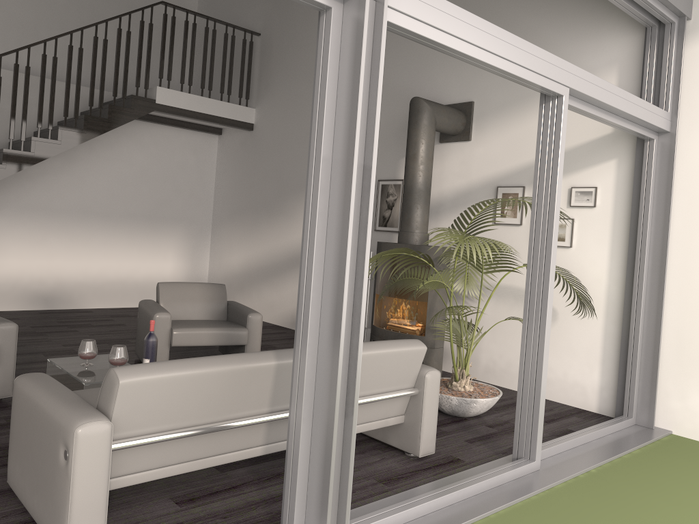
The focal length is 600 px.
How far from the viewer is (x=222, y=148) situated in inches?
370

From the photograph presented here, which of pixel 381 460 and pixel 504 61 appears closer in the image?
pixel 504 61

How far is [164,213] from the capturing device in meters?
8.98

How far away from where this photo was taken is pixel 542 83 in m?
3.26

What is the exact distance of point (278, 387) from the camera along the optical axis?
2.83 meters

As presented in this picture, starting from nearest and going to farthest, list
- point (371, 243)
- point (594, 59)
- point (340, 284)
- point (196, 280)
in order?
point (340, 284) → point (594, 59) → point (371, 243) → point (196, 280)

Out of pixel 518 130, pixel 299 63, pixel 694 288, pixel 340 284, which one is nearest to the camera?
pixel 340 284

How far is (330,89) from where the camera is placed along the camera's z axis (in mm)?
2369

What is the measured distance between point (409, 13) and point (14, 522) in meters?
2.67

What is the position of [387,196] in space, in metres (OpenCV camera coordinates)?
(0.42, -0.46, 6.70)

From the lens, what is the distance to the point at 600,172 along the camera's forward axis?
4954 mm

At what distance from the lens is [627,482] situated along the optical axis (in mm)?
3443

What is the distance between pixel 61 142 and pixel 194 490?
5.39 metres

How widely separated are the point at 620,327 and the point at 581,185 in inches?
47.2

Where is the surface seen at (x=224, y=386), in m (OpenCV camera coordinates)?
(-0.54, 0.64, 2.61)

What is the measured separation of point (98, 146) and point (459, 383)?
6140mm

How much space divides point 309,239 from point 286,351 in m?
0.73

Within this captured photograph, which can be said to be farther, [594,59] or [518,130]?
[518,130]

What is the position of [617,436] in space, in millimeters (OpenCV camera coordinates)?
(1873, 1383, 4229)

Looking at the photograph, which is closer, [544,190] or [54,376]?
[544,190]

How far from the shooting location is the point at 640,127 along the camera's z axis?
4.32 metres

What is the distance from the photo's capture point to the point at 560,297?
515 cm

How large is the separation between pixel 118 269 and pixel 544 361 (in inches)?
266
